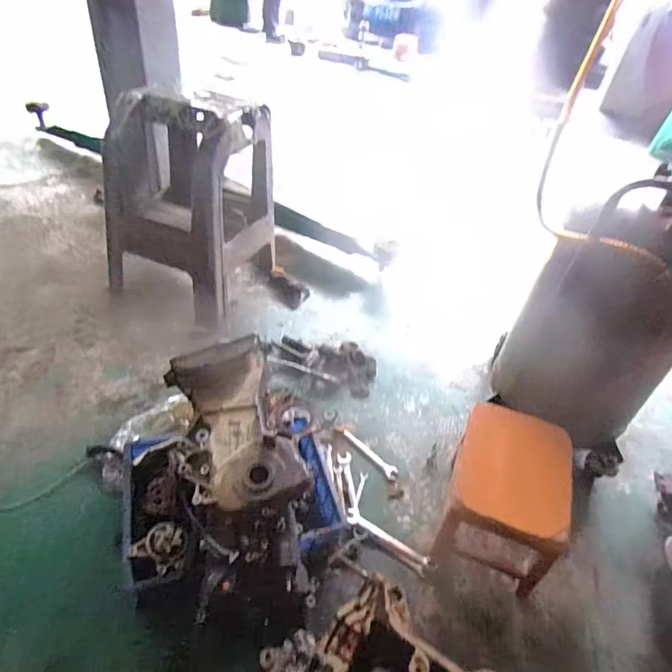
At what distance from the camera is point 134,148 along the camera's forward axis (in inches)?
55.33

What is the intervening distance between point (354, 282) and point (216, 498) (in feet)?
3.83

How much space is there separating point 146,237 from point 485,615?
1373mm

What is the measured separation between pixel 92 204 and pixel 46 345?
813 millimetres

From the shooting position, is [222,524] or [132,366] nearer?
[222,524]

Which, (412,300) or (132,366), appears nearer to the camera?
(132,366)

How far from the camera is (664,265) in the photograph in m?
1.07

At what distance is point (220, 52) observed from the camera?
1.63 meters

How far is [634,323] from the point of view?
114.4 cm

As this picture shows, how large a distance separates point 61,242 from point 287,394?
123.8cm

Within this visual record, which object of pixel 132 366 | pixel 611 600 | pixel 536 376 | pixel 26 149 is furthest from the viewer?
pixel 26 149

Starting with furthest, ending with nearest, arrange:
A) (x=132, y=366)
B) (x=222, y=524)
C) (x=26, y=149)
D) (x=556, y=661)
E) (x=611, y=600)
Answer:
(x=26, y=149) > (x=132, y=366) > (x=611, y=600) > (x=556, y=661) > (x=222, y=524)

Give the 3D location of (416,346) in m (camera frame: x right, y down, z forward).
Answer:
(0.279, 0.038, 1.636)

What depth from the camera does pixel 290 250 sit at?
182.9 cm

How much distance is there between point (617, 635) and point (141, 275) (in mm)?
1560

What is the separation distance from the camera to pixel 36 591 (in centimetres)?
98.9

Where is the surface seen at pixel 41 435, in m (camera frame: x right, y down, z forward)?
(-0.700, 0.236, 1.126)

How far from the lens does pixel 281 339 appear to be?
56.35 inches

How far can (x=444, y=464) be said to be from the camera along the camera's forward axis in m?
1.23

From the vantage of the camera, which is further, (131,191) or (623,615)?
(131,191)

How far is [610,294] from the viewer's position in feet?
3.81

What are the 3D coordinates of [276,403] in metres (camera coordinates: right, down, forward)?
(-0.131, 0.148, 1.047)

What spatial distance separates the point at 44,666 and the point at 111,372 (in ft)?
2.54
